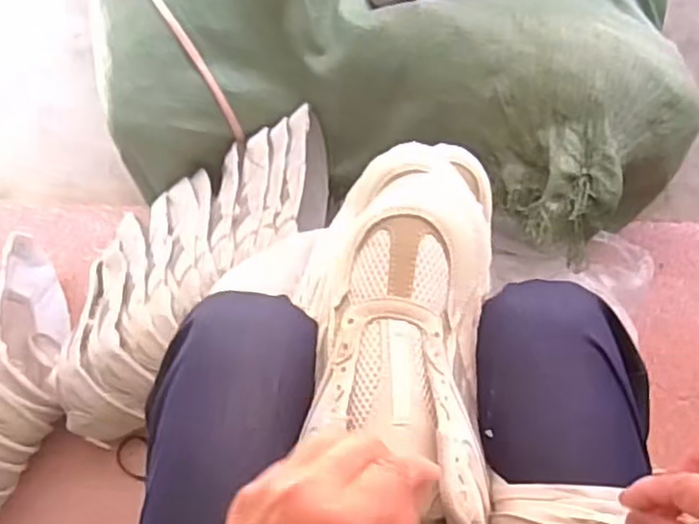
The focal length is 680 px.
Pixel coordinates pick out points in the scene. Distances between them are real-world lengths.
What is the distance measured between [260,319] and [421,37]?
0.441 m

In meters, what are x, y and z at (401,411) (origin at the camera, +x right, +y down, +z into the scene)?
(0.028, 0.079, 0.345)

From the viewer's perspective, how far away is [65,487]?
822 millimetres

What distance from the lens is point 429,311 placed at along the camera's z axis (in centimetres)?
37.5

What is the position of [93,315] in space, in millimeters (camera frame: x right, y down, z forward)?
(-292, 69, 820)

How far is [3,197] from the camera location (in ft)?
3.303

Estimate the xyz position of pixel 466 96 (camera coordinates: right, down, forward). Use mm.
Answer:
(122, -161, 717)

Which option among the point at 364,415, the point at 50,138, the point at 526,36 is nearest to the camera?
the point at 364,415

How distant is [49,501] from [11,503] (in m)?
0.046

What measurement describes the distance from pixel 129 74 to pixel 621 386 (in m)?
0.665

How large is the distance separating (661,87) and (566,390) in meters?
0.469

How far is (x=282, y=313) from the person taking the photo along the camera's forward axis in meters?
0.420

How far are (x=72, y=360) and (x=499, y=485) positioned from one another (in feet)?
1.857

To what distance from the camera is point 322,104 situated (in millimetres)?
860

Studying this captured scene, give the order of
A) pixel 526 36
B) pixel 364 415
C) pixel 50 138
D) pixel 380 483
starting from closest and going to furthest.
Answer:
pixel 380 483, pixel 364 415, pixel 526 36, pixel 50 138

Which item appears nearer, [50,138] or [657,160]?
[657,160]

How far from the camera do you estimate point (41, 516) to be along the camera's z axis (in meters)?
0.815

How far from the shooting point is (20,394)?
759mm

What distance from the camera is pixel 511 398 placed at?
37.9 centimetres

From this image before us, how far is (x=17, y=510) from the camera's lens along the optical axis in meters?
0.821

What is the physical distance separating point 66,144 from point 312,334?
742 millimetres
